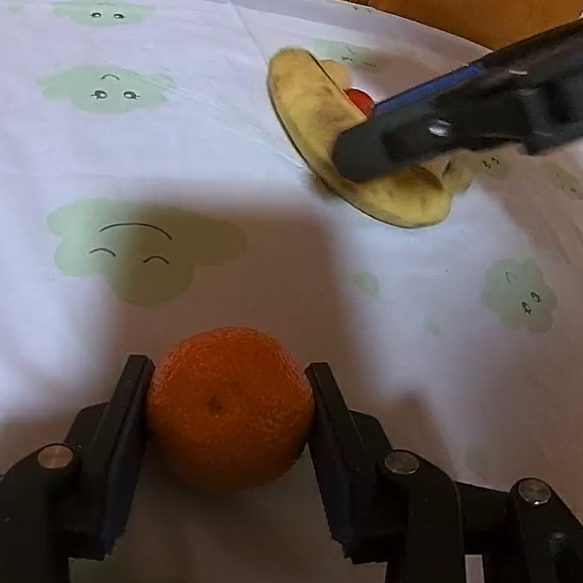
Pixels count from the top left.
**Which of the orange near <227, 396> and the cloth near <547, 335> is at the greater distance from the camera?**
The cloth, it's more distant.

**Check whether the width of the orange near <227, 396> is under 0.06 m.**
Yes

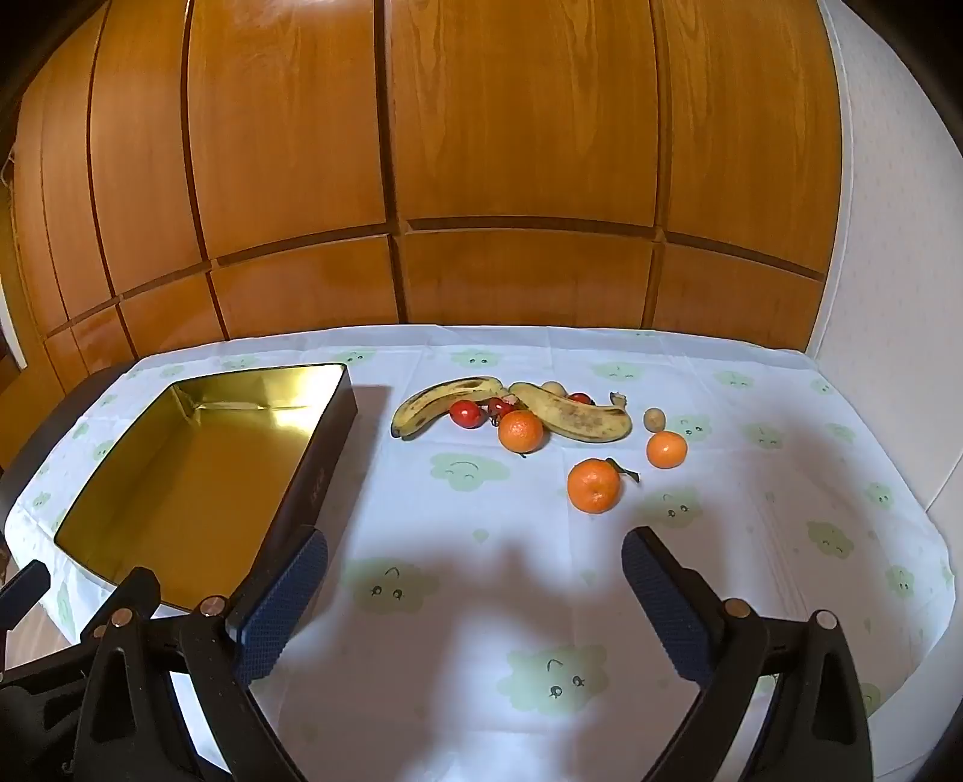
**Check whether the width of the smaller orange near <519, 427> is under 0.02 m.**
No

